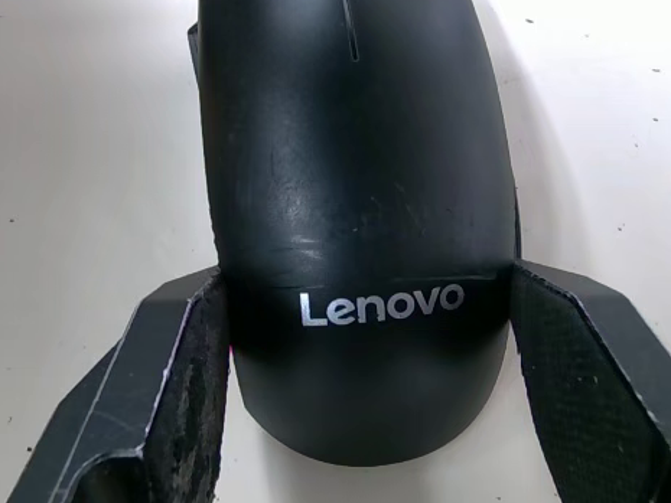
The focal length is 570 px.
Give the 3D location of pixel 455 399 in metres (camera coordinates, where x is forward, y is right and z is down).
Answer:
(0.091, 0.019, 0.024)

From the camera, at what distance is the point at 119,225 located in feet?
0.406

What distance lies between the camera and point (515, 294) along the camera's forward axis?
0.096 meters

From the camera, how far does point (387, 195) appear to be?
90 millimetres

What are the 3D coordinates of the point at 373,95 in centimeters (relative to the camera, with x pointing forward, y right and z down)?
(9.6, 0.6, -2.6)

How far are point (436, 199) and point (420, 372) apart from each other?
2.7 centimetres

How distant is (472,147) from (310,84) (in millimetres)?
30

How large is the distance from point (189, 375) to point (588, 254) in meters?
0.093

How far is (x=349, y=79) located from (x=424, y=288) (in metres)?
0.038

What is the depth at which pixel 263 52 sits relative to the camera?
0.336 ft

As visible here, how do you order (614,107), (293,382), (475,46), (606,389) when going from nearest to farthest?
1. (606,389)
2. (293,382)
3. (475,46)
4. (614,107)

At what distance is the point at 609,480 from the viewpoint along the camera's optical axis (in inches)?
2.58

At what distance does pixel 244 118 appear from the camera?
3.92 inches

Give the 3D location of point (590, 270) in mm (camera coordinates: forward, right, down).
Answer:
(122, 54, 4)

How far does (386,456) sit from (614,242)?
0.072 m

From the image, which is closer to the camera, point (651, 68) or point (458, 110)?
point (458, 110)

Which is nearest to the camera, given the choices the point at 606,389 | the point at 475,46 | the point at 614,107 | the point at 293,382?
the point at 606,389

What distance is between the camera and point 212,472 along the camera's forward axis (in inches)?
3.06

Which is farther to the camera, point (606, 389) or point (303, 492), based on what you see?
point (303, 492)

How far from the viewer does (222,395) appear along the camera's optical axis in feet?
0.289

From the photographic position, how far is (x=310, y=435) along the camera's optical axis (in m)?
0.093

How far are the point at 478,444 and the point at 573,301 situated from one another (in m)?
0.043

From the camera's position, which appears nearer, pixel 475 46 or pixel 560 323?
pixel 560 323
